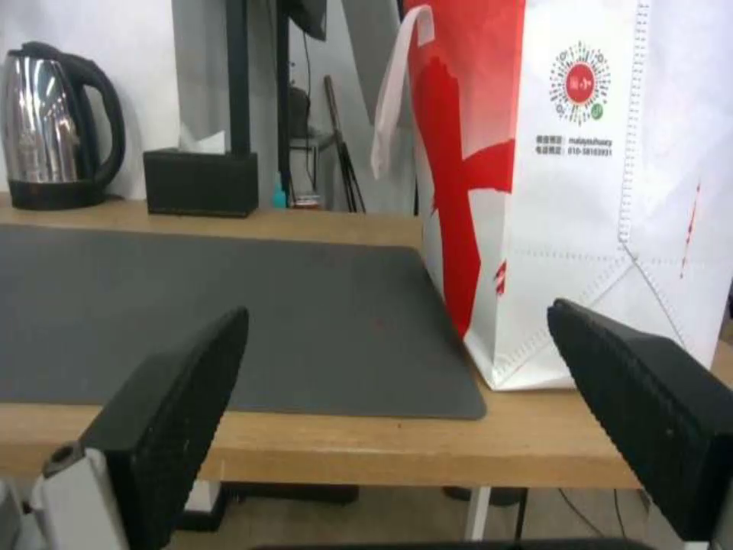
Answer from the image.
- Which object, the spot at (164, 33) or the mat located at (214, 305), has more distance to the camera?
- The spot at (164, 33)
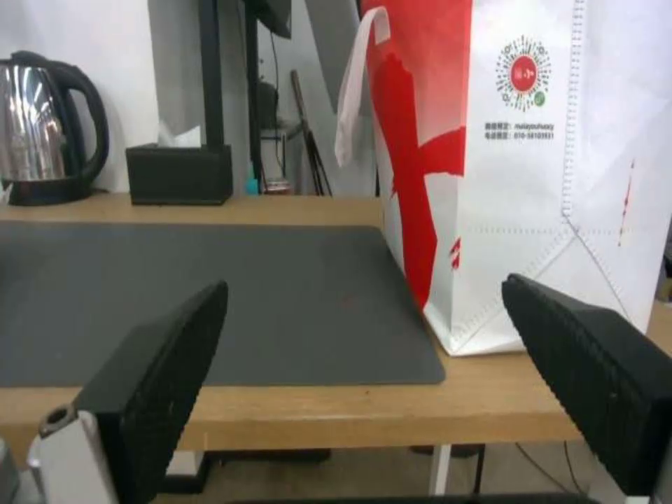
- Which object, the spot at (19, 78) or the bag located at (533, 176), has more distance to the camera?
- The spot at (19, 78)
